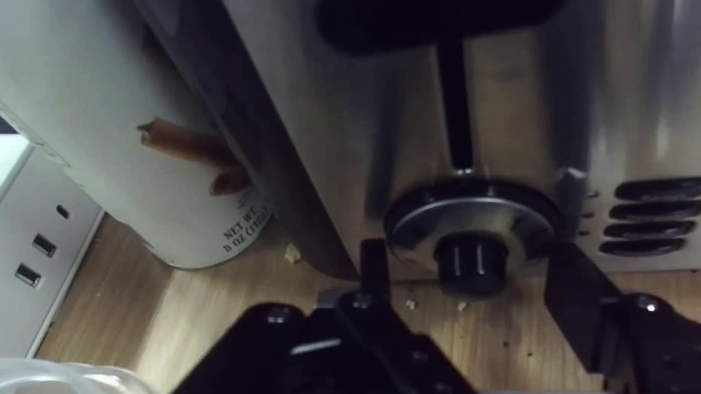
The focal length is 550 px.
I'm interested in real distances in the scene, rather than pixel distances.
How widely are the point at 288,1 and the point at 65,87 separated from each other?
3.26 inches

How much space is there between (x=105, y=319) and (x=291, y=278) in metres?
0.080

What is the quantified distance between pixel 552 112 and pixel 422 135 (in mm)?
30

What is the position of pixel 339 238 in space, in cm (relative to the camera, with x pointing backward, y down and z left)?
(-17.5, 1.3, 0.4)

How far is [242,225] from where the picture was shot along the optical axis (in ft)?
0.743

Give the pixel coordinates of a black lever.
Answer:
[444,0]

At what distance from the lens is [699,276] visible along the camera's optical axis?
0.609 ft

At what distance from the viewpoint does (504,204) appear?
140mm

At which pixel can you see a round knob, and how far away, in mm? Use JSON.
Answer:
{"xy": [472, 264], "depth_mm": 149}

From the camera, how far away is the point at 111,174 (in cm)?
18.1

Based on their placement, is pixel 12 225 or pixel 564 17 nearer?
pixel 564 17

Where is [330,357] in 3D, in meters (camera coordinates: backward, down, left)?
(-0.115, 0.034, 0.004)

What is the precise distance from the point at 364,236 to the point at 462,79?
2.87 inches

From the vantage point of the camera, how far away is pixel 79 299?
0.782ft

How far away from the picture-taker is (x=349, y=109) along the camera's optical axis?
0.407ft

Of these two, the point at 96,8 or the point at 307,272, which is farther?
the point at 307,272

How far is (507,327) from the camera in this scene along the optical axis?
192mm

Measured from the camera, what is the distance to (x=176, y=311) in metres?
0.227

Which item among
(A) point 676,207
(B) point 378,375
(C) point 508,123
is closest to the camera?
(B) point 378,375
